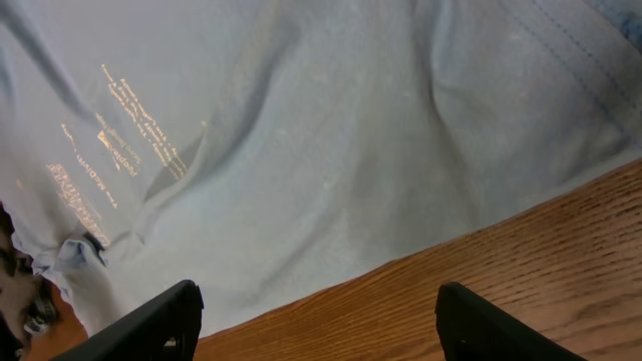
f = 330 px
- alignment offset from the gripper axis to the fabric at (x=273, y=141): 0.027 m to the left, 0.011 m up
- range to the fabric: 0.194 m
